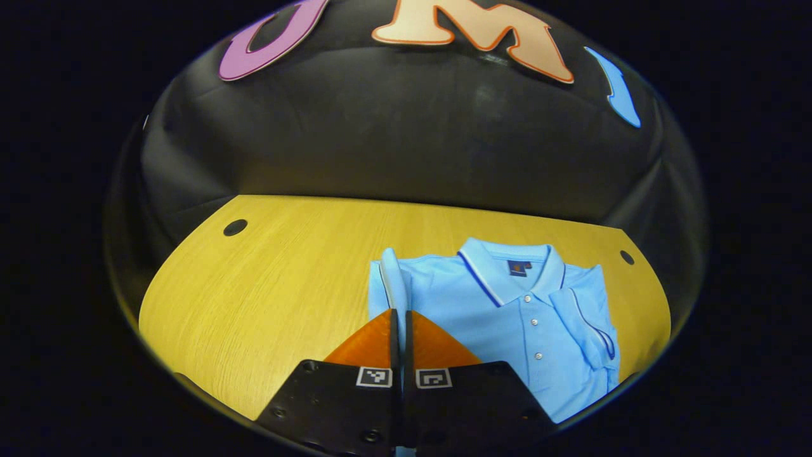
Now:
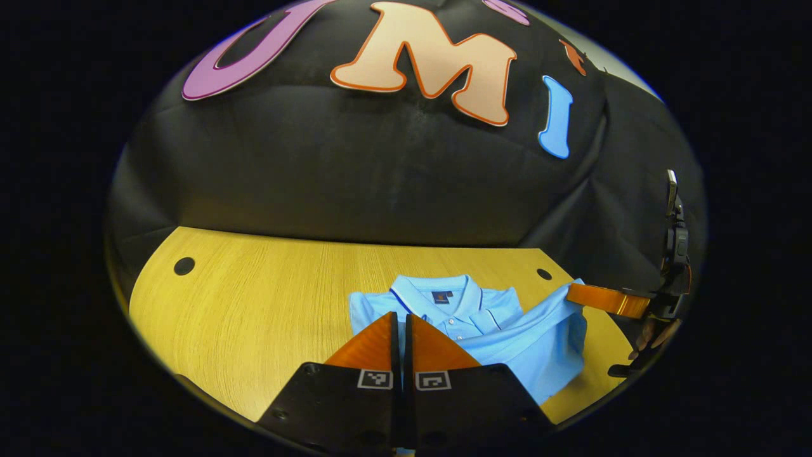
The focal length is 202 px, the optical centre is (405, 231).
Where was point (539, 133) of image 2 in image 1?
[608, 96]
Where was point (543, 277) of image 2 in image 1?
[627, 260]
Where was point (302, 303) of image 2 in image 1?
[351, 262]
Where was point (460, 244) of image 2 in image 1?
[541, 214]
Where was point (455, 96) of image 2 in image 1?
[510, 51]
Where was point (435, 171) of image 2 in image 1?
[508, 122]
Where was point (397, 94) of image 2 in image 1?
[448, 47]
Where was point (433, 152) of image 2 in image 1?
[502, 101]
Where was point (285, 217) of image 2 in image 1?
[346, 176]
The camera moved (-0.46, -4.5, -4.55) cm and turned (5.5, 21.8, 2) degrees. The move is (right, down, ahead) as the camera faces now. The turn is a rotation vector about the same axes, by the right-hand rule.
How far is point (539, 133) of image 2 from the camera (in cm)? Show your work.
Match in image 1: (608, 96)
Lens distortion: too large to triangulate
Estimated depth ≈ 32.8 cm
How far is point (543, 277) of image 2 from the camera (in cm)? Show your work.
Match in image 1: (627, 260)
Lens distortion: too large to triangulate
Estimated depth ≈ 41.5 cm
